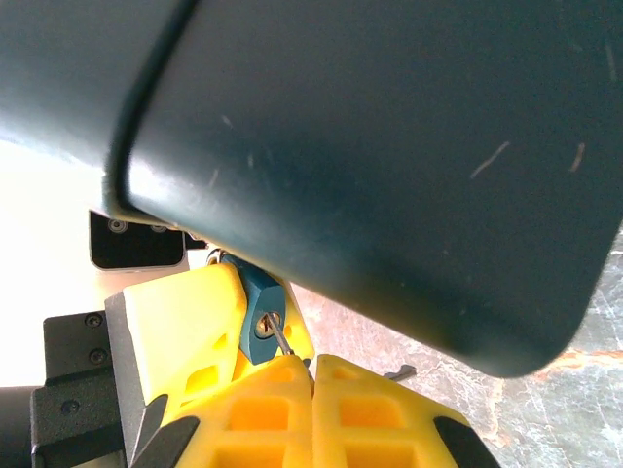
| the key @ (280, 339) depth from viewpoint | 11.1 cm |
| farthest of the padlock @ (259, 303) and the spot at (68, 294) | the spot at (68, 294) |
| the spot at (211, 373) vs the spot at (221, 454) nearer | the spot at (221, 454) |
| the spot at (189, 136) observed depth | 4.9 cm |
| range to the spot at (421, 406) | 6.8 cm |
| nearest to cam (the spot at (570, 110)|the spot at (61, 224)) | the spot at (570, 110) |
